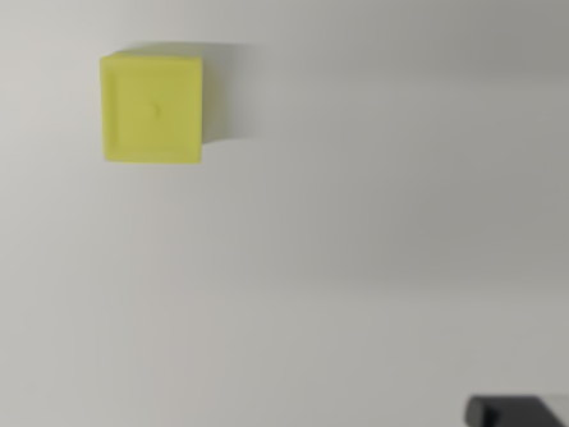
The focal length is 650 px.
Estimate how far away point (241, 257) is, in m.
0.428
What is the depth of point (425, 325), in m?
0.443
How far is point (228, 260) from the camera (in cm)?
42.8
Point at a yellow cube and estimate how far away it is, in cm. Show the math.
Location: (151, 93)
Endpoints: (150, 56), (150, 161)
Span in pixels = 161 - 56 = 105 px
Actual span ≈ 5.5 cm
Depth = focal length × actual span / span in pixels = 650 × 5.5 / 105 = 34.0 cm
